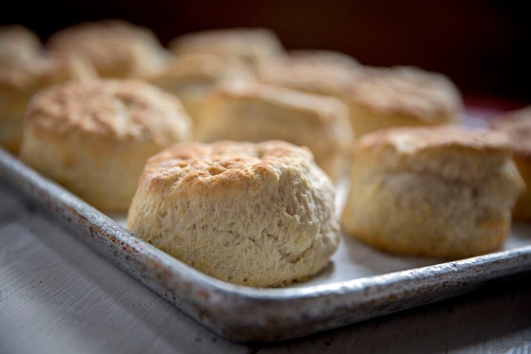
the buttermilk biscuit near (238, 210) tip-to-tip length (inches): 2.6
